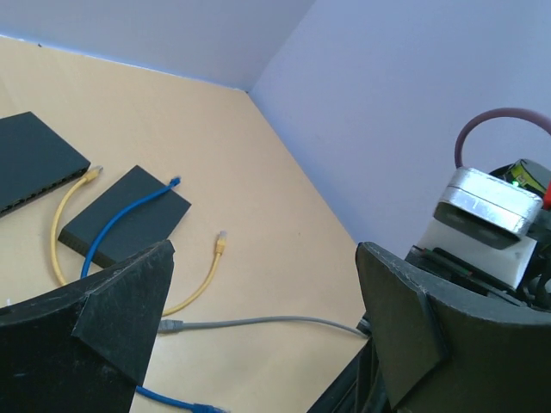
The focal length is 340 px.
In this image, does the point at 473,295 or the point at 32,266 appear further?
the point at 32,266

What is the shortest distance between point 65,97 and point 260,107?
55.5 centimetres

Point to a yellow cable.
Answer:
(56, 227)

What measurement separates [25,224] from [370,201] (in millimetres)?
686

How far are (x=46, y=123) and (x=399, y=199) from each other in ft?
2.275

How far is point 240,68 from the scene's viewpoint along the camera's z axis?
0.887 m

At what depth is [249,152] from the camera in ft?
2.536

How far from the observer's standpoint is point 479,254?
196 mm

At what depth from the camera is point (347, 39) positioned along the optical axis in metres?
0.805

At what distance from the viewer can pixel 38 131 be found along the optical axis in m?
0.418

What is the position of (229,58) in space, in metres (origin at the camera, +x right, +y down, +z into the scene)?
(-0.121, -0.381, 0.838)

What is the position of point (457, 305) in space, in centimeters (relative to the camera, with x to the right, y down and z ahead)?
(4.1, 2.2, 7.7)

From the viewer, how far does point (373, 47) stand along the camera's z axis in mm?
773

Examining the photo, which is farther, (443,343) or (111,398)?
(111,398)

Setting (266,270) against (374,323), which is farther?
(266,270)

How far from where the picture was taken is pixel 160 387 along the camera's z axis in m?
0.353

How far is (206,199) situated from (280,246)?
16.3cm

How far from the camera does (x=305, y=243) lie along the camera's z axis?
69.1 cm
